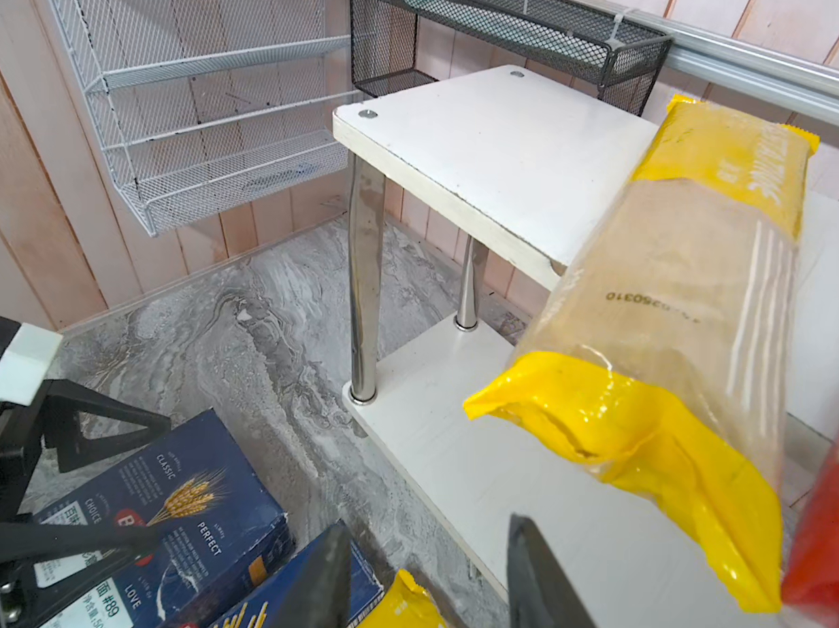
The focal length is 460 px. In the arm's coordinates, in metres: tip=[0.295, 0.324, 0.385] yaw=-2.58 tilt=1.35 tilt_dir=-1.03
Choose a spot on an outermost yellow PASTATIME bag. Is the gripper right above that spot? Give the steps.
Outermost yellow PASTATIME bag: pixel (647, 365)
Spot straight below the gripper: (423, 587)
Error right in the image ~ 0.061 m
Error up in the image ~ 0.047 m
Image right, in the arm's axes = (cos(yaw), sin(yaw)) = (cos(-2.58), sin(-2.58)) = (-0.846, -0.533)
Image up, in the arm's axes = (-sin(yaw), cos(yaw)) = (0.533, -0.846)
Move = error right * image right + error up * image up = 0.061 * (-0.846, -0.533) + 0.047 * (0.533, -0.846) = (-0.027, -0.072) m
Target = tip + move = (0.295, 0.324) + (-0.027, -0.072) = (0.268, 0.252) m
Length of the move = sqrt((-0.027)**2 + (-0.072)**2) = 0.077 m
Lined up (within 0.02 m)? 0.077 >= 0.02, so no
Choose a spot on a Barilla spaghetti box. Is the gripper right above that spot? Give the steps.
Barilla spaghetti box: pixel (189, 487)
Spot straight below the gripper: (423, 587)
Error right in the image ~ -0.184 m
Error up in the image ~ 0.162 m
Image right, in the arm's axes = (cos(yaw), sin(yaw)) = (cos(-2.58), sin(-2.58)) = (-0.846, -0.533)
Image up, in the arm's axes = (-sin(yaw), cos(yaw)) = (0.533, -0.846)
Move = error right * image right + error up * image up = -0.184 * (-0.846, -0.533) + 0.162 * (0.533, -0.846) = (0.242, -0.039) m
Target = tip + move = (0.295, 0.324) + (0.242, -0.039) = (0.537, 0.285) m
Length of the move = sqrt(0.242**2 + (-0.039)**2) = 0.245 m
Lined up (within 0.02 m)? 0.245 >= 0.02, so no
